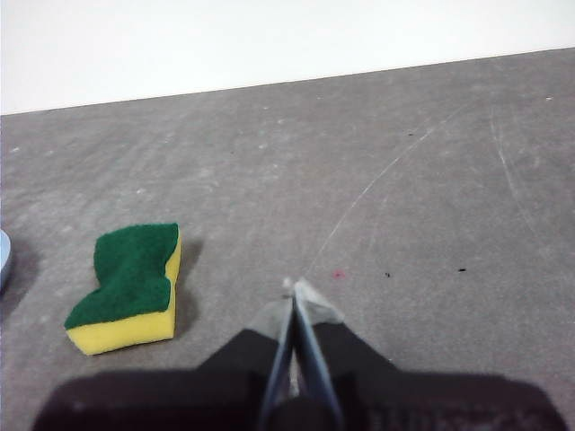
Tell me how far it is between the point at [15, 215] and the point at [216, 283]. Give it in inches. Around 11.5in.
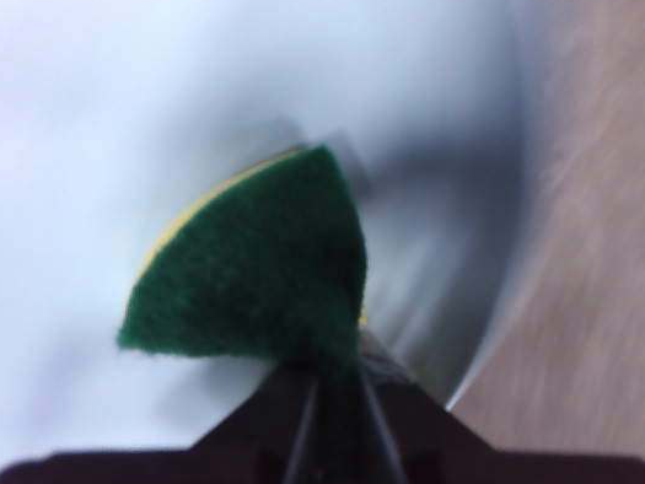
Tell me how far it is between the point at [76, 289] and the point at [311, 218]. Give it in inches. Around 3.7in.
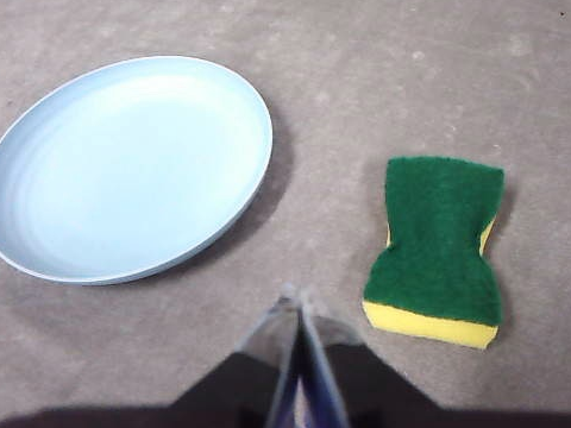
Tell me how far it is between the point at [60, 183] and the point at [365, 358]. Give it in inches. Around 13.5in.
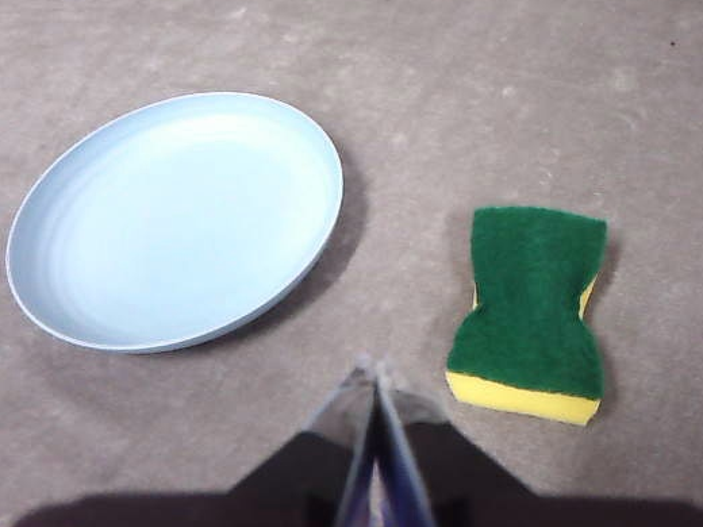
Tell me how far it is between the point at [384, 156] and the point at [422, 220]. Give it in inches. Around 2.5in.
